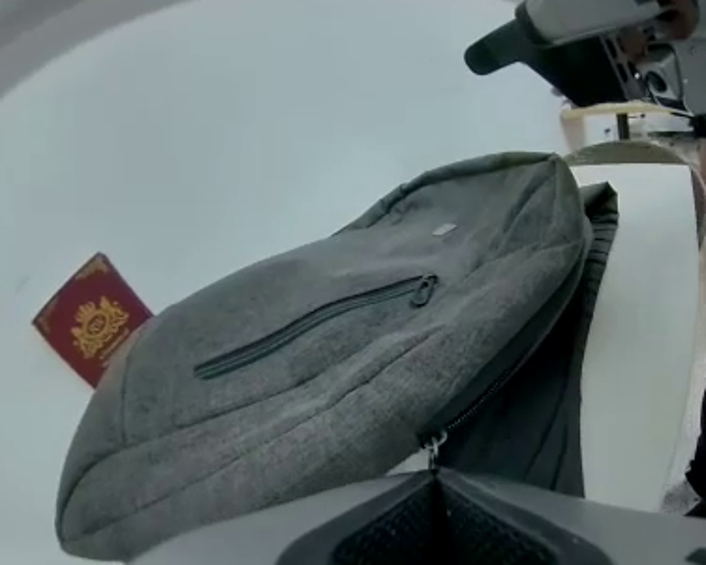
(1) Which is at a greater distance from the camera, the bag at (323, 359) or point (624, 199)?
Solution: Point (624, 199)
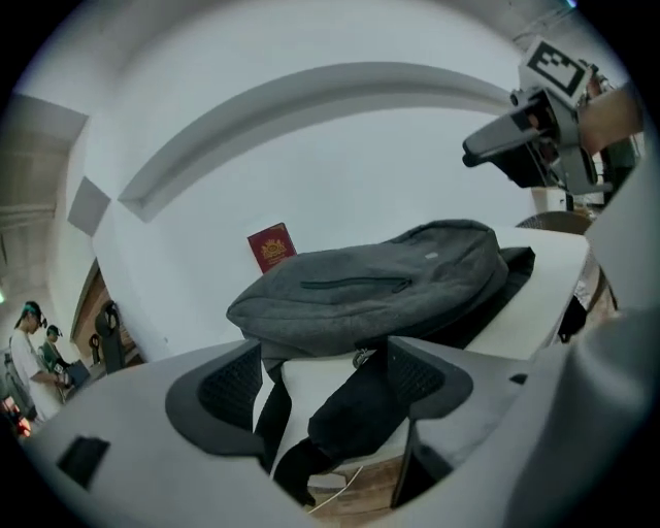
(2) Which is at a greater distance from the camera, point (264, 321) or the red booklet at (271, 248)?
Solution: The red booklet at (271, 248)
